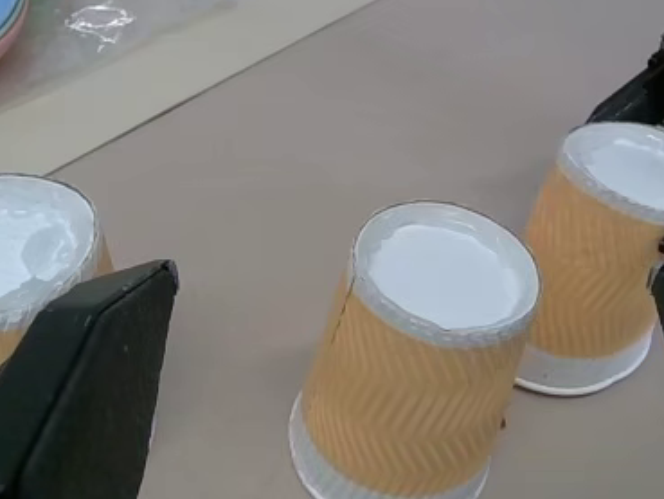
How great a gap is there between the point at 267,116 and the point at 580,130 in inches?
7.53

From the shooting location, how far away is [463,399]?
0.195 metres

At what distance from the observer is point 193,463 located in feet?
0.783

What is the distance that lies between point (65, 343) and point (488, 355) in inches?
5.34

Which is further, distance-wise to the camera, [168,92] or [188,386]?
[168,92]

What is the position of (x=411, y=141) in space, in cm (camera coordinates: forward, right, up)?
(39.1, 4.3, 6.0)

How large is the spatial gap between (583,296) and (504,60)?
0.273m

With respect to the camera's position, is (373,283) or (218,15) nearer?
(373,283)

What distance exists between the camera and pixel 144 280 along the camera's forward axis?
9.2cm

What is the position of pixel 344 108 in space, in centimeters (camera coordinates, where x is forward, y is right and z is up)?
(40.8, 0.7, 8.1)

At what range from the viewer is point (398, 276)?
19.5 centimetres

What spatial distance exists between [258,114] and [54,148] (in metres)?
0.107

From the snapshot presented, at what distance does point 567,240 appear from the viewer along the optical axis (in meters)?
0.243

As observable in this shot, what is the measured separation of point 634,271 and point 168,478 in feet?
0.557

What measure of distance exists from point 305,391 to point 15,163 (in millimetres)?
189

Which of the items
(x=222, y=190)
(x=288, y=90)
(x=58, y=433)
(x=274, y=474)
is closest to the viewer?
(x=58, y=433)

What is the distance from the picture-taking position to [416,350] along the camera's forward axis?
0.187 meters

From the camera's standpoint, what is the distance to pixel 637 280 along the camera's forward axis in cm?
24.1

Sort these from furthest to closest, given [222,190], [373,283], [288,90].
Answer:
[288,90]
[222,190]
[373,283]

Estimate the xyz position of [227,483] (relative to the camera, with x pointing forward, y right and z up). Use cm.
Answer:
(23.5, -3.4, -7.7)

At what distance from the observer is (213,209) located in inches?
13.03

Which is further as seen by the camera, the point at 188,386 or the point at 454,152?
the point at 454,152

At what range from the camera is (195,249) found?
0.311 meters
